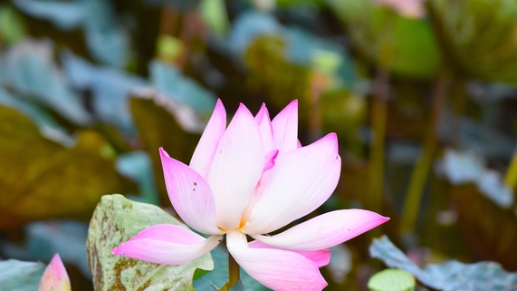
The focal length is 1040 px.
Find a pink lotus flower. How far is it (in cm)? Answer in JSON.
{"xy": [253, 203], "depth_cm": 77.5}
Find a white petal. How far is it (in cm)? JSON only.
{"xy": [325, 230], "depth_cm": 75.5}
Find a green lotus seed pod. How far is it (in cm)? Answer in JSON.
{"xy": [392, 289], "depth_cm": 92.3}
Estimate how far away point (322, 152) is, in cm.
75.6
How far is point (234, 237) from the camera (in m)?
0.768
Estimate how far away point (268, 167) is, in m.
0.761
